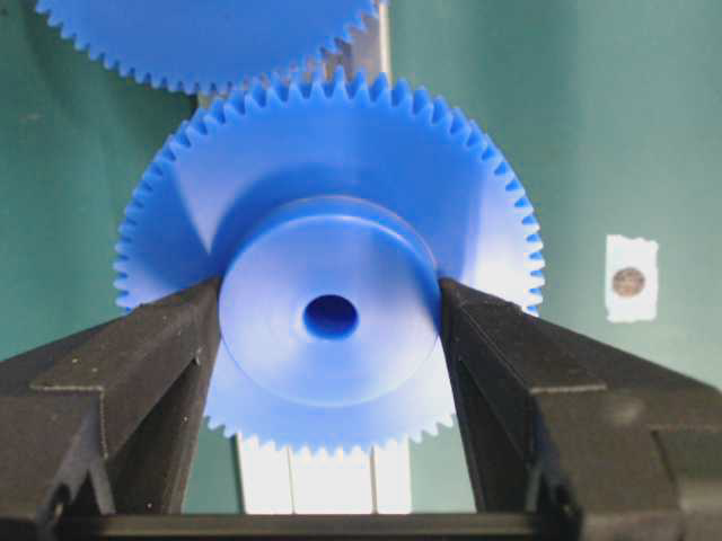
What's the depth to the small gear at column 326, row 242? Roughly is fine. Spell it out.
Fifteen centimetres
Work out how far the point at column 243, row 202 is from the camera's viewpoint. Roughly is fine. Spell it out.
Sixteen centimetres
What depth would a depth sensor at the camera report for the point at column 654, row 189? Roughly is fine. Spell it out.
Twenty-five centimetres
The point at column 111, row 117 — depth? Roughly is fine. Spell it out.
Twenty-six centimetres
